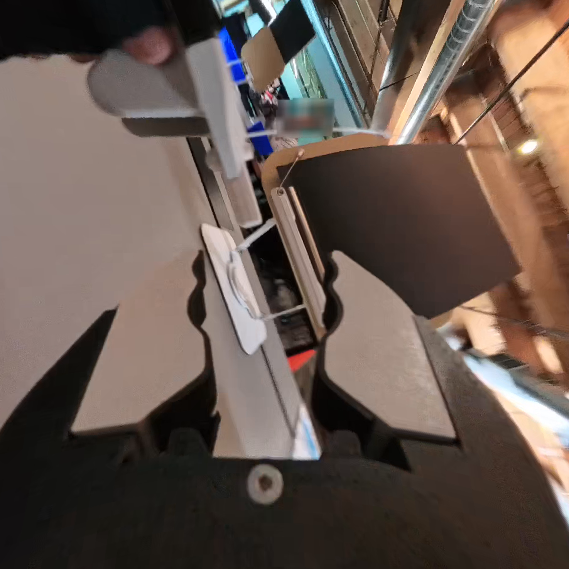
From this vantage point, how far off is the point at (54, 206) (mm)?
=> 211mm.
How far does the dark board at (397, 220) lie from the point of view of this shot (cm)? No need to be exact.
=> 50cm.
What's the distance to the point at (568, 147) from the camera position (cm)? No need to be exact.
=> 286cm.
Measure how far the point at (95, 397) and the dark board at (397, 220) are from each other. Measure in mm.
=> 504mm.
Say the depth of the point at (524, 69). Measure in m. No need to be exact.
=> 2.58m.
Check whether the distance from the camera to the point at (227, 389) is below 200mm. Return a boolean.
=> False
